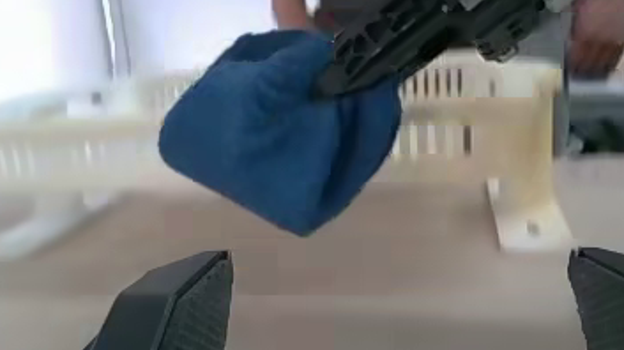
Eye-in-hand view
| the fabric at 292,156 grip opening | 8.5 centimeters |
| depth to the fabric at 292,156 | 30.7 centimeters |
